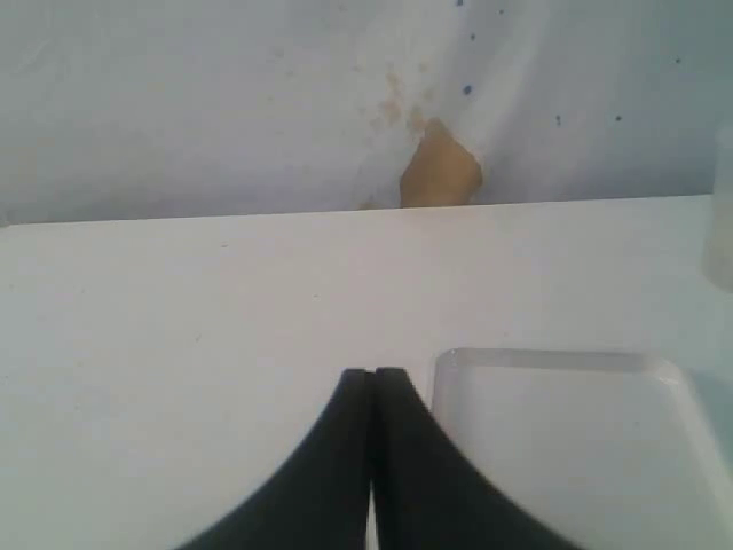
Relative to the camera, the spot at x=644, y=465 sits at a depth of 33.7 cm.
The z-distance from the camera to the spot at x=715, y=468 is 33.2 cm.
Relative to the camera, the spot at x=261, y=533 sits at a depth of 6.1 cm.
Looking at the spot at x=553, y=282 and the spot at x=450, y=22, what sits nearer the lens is the spot at x=553, y=282.
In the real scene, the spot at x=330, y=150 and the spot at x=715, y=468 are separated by 49.6 cm, point to point.
